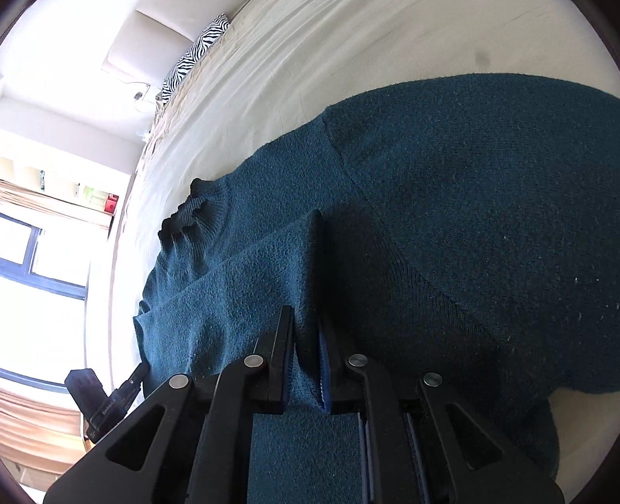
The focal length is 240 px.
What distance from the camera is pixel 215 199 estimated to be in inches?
8.91

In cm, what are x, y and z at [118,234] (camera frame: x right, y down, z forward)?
(-131.1, -12.2, 130.8)

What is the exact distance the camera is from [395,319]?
101mm

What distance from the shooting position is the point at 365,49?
143 millimetres

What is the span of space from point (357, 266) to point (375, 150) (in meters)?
0.07

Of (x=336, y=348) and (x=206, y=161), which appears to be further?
(x=206, y=161)

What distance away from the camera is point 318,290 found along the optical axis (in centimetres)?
11.9

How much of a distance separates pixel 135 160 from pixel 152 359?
81.65 inches

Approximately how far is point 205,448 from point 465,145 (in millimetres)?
140

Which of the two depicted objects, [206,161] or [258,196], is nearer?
[258,196]

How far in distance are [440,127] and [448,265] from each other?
0.07m

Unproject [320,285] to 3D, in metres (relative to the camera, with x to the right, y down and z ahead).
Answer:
(0.005, 0.017, 0.121)

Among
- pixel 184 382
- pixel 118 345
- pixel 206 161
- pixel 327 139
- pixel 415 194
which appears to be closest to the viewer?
pixel 184 382

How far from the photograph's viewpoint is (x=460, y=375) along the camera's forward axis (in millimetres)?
71

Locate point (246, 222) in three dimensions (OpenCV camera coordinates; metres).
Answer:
(-0.049, -0.023, 0.184)

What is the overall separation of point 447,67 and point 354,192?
0.10 metres

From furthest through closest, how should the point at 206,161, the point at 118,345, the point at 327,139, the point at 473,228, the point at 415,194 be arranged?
1. the point at 118,345
2. the point at 206,161
3. the point at 327,139
4. the point at 415,194
5. the point at 473,228

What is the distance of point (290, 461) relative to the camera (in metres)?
0.11

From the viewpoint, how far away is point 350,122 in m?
0.14

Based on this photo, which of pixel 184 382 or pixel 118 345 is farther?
pixel 118 345

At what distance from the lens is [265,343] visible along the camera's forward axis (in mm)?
92

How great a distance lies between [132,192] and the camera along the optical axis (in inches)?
31.24
